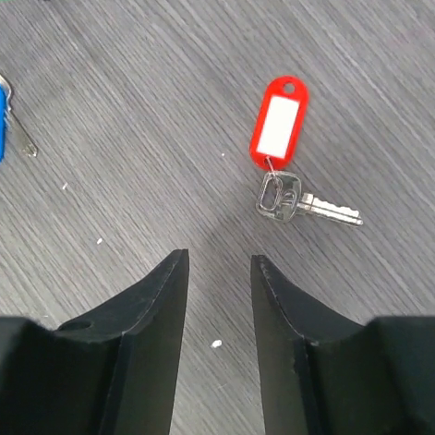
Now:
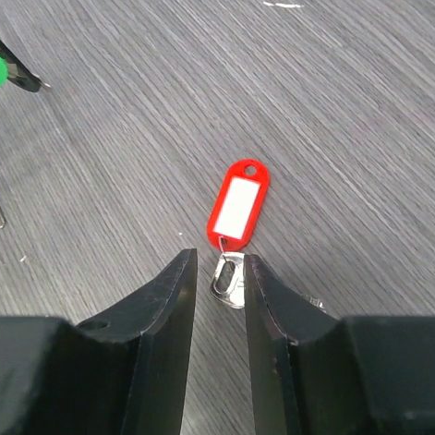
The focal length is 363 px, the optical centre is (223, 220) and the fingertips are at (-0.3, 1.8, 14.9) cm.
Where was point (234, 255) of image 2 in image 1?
[277, 175]
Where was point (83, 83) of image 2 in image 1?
out of view
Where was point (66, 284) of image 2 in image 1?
[115, 209]
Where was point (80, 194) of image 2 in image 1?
[113, 117]
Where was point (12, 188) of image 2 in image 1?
[36, 113]
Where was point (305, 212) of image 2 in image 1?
[343, 130]
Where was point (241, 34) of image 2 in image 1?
out of view
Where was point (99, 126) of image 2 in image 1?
[121, 39]
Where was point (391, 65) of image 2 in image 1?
out of view
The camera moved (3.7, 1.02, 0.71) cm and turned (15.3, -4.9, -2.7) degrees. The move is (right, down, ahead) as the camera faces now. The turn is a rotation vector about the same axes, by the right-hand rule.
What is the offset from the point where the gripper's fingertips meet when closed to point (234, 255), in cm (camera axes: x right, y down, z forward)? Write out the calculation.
Match in image 1: (277, 175)
Lens distortion: small
Corrected for the turn = (277, 175) rotated by (-15.3, 4.9, 2.7) degrees = (309, 276)
Shift in x = 309 − 234 = 75 px
Pixels from centre = 309 − 223 = 86 px
Depth = (focal length × move right − pixels from centre × move ahead) / shift = (363 × 3.7 − 86 × 0.71) / 75 = (1343.1 − 61.06) / 75 = 1282.04 / 75 = 17.1 cm
Right of the camera = (x − centre x) × depth / focal length = (234 − 223) × 17.1 / 363 = 0.5 cm
Down from the camera = (y − centre y) × depth / focal length = (255 − 220) × 17.1 / 363 = 1.6 cm
Offset = (right, down, depth) − fingertips = (0.5, 1.6, 17.1) − (-0.3, 1.8, 14.9) = (0.8, -0.2, 2.2) cm
Would closing now pinch that exact spot? maybe
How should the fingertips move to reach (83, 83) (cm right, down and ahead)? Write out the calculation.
Match in image 1: out of view, so can't triangulate
Depth by eye ≈ 21.5 cm
Right of the camera = (x − centre x) × depth / focal length = (83 − 223) × 21.5 / 363 = -8.3 cm
Down from the camera = (y − centre y) × depth / focal length = (83 − 220) × 21.5 / 363 = -8.1 cm
Offset = (right, down, depth) − fingertips = (-8.3, -8.1, 21.5) − (-0.3, 1.8, 14.9) = (-8.0, -9.9, 6.6) cm
Would closing now pinch that exact spot? no
